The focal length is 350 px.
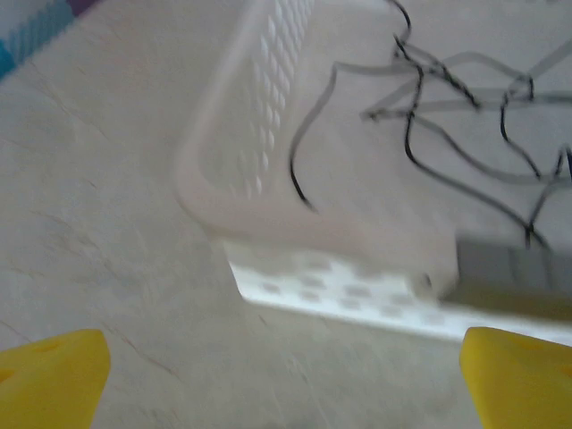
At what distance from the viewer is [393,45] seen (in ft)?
0.839

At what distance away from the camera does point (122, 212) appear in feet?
0.579

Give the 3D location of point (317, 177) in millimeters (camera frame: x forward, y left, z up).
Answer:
(184, -19, 20)

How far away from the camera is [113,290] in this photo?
0.501 ft

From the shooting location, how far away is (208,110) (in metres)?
0.095

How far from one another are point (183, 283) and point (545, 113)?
0.765 ft

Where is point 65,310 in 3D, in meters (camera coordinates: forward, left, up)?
(0.148, 0.091, -0.040)

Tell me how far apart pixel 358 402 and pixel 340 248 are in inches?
3.37

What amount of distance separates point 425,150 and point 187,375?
0.539 feet

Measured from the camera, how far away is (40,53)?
0.843 feet

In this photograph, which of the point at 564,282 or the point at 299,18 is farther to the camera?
the point at 299,18

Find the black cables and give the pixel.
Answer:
(465, 116)

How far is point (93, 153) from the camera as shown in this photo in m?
0.199

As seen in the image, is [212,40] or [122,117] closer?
[122,117]

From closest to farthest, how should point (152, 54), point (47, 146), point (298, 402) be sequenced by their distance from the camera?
point (298, 402)
point (47, 146)
point (152, 54)

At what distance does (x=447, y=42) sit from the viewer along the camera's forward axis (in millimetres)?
259

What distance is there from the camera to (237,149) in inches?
4.83

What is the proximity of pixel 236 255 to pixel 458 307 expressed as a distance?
2.32 inches
